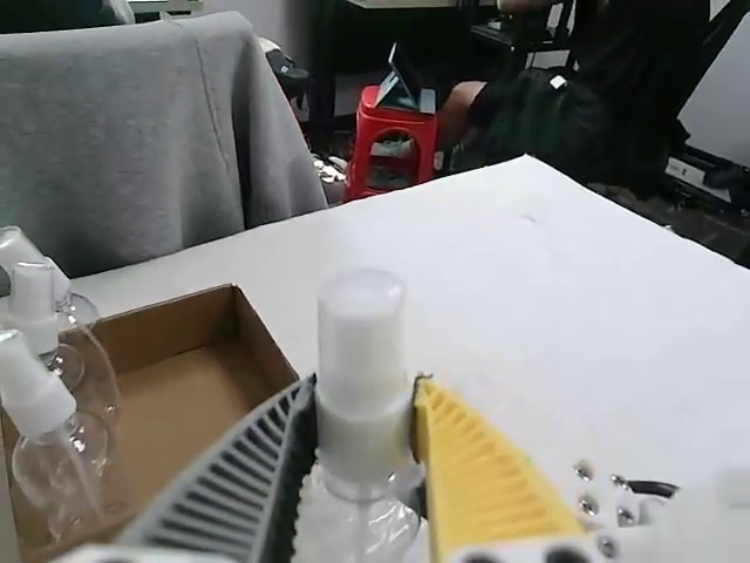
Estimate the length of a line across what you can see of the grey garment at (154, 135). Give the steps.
Actual span ≈ 19.8 cm
Edges: (142, 25), (168, 254)
Span in pixels = √((168 − 142)² + (254 − 25)²) = 230 px
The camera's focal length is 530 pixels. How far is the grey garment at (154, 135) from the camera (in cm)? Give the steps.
Depth = focal length × actual span / span in pixels = 530 × 19.8 / 230 = 45.6 cm
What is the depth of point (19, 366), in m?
0.22
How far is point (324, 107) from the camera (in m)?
2.09
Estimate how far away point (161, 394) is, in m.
0.38
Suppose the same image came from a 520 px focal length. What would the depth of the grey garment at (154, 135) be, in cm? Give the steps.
Depth = focal length × actual span / span in pixels = 520 × 19.8 / 230 = 44.8 cm
